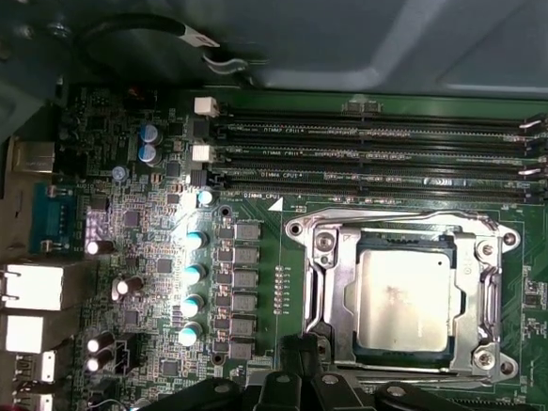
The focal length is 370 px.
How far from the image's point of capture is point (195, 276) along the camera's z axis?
16.0 cm

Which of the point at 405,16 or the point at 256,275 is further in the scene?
the point at 256,275

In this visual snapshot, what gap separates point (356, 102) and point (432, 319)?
10.0 centimetres

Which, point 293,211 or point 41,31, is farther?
point 293,211

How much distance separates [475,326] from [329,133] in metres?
0.103

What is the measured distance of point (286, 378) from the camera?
0.343ft

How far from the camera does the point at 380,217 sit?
0.165m

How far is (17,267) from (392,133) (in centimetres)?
16.4

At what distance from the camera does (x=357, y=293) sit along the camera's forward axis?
159 millimetres

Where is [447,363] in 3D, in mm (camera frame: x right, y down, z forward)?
(74, 67, 159)

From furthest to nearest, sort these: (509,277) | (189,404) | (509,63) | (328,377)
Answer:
1. (509,277)
2. (509,63)
3. (328,377)
4. (189,404)

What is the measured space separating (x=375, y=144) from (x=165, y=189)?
9.7 cm

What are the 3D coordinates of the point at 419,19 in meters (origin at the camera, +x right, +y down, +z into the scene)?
(0.044, -0.057, 0.114)

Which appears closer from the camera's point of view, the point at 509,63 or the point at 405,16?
the point at 405,16

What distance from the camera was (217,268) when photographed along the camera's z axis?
0.168 m

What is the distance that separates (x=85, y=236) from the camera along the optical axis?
16.9 centimetres

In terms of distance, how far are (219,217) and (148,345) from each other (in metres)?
0.067

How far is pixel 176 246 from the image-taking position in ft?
0.553

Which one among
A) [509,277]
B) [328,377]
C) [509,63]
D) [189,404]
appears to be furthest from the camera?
[509,277]

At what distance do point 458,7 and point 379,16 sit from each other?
23 mm

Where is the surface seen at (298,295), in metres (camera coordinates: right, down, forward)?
(0.011, 0.040, 0.166)

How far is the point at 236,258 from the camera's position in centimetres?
16.2

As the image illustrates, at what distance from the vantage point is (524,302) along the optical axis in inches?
6.48
